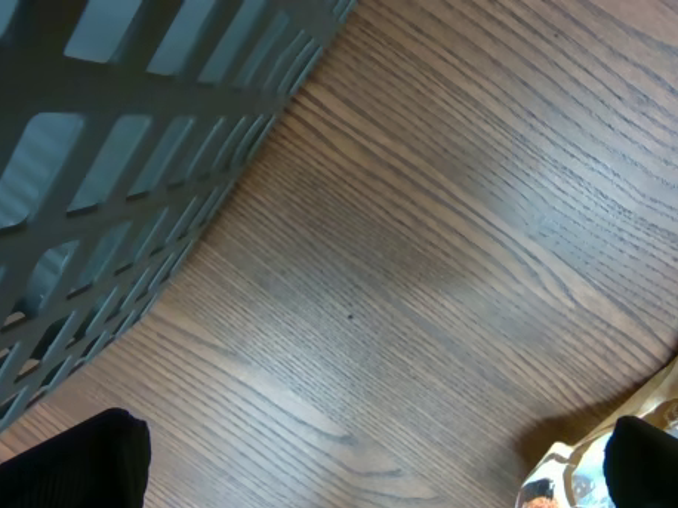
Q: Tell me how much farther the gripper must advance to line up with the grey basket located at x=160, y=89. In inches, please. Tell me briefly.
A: 1.7 inches from the fingertips.
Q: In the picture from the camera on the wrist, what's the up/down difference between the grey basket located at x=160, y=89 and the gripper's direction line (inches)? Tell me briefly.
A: Target offset 2.4 inches up.
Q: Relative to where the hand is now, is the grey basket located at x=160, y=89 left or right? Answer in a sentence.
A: I'd say left.
